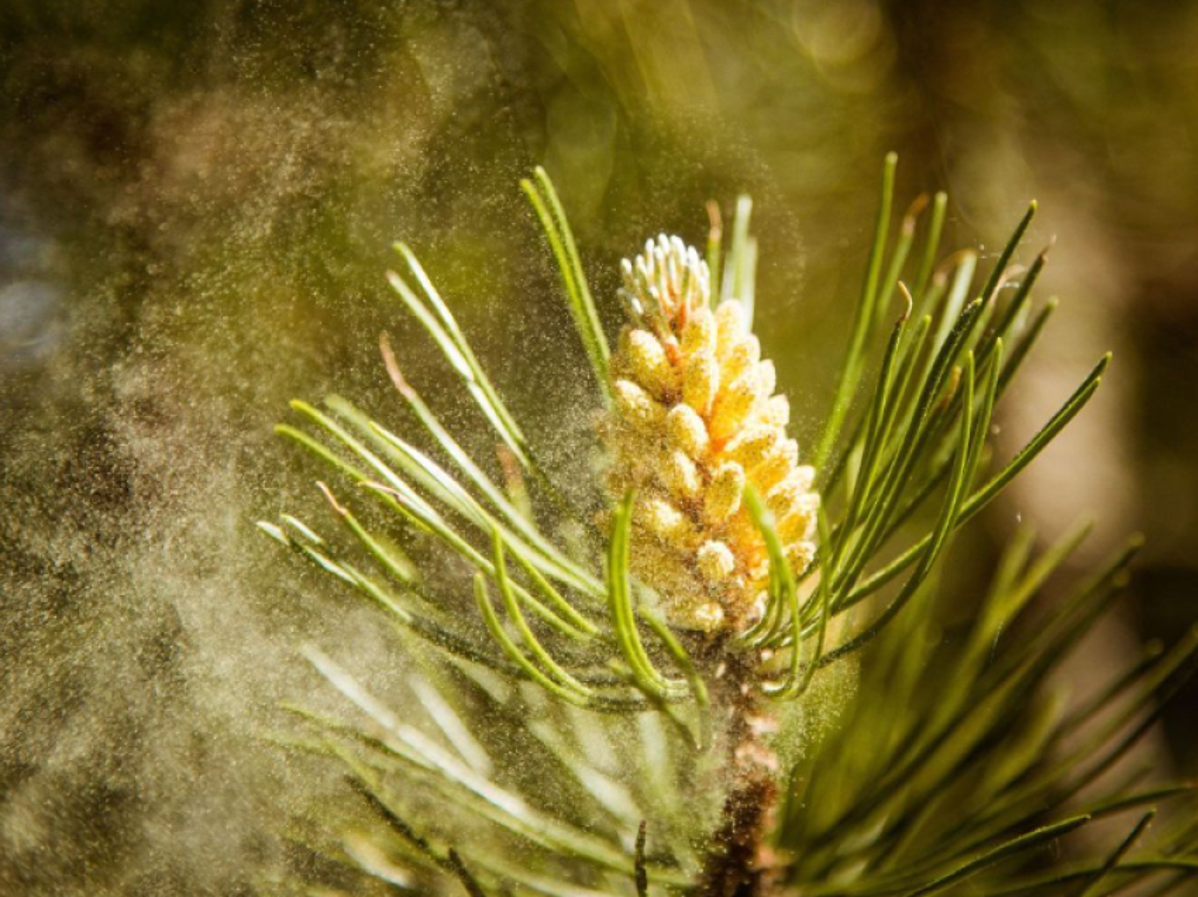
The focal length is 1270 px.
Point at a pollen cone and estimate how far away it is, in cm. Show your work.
Location: (701, 446)
Edge pixels: (664, 237), (732, 629)
Apparent size = sqrt((732 - 664)^2 + (629 - 237)^2) = 398 px
Actual size ≈ 3.9 cm
Distance = focal length * actual size / apparent size = 1270 * 3.9 / 398 = 12.4 cm
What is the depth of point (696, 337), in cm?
12.3
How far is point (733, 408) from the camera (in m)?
0.123
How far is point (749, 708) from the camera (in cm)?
13.1
